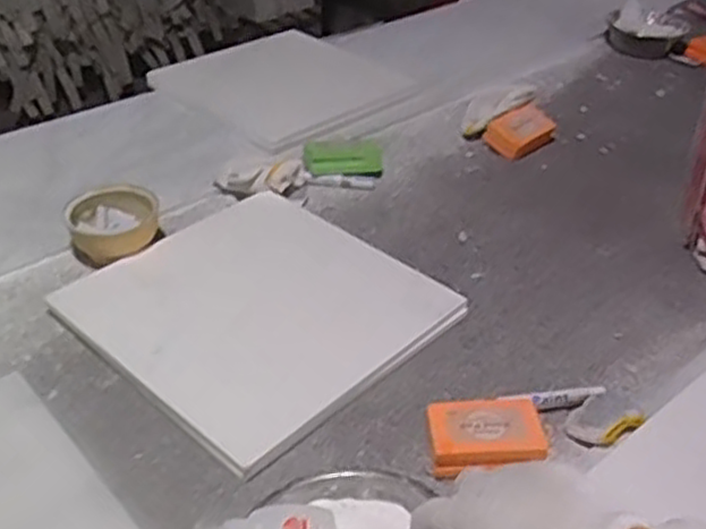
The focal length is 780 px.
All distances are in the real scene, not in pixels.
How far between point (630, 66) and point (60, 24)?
6.298 feet

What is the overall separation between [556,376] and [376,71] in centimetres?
70.3

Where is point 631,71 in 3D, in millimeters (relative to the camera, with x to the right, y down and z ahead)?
(471, -326, 1319)

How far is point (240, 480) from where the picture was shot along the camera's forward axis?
2.028 ft

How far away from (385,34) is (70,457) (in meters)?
0.949

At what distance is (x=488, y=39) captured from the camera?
1393mm

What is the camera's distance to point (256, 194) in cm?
92.9

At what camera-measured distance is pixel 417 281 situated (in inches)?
32.52

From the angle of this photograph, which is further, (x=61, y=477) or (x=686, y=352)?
(x=686, y=352)

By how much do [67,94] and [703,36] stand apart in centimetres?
203.5

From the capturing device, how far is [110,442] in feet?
2.141

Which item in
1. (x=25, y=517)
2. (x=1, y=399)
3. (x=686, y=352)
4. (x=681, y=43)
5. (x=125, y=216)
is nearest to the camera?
(x=25, y=517)

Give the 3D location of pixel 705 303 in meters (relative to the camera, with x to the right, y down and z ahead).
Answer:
(0.375, 0.041, 0.830)

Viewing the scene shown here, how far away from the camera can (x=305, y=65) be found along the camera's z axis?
1264 mm

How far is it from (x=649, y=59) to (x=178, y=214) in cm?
87.3

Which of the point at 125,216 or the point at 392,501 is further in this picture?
the point at 125,216

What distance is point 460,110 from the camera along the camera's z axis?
1149 mm

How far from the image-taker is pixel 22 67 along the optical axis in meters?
2.521

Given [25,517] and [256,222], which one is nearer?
[25,517]

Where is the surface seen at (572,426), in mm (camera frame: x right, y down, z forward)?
(188, 139, 667)

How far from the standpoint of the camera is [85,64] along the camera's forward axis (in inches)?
103.16

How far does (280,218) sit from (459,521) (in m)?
0.525

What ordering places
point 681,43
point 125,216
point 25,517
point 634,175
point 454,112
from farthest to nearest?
1. point 681,43
2. point 454,112
3. point 634,175
4. point 125,216
5. point 25,517
